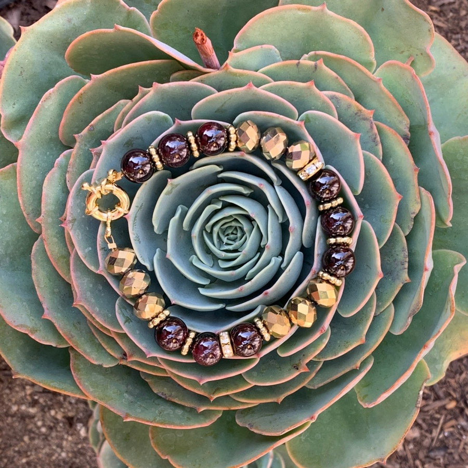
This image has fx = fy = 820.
(1) Edge to edge, how wide is the beaded bracelet at (271, 313)?
Solution: roughly 75 mm
(2) Where along the depth axis is the green succulent leaf at (133, 395), counting from the camera?
Solution: roughly 237 mm
(3) More than 30 mm wide: is that true of the gold clasp?
Solution: nope
(4) Quick one: depth of the beaded bracelet at (271, 313)?
Solution: roughly 225 mm
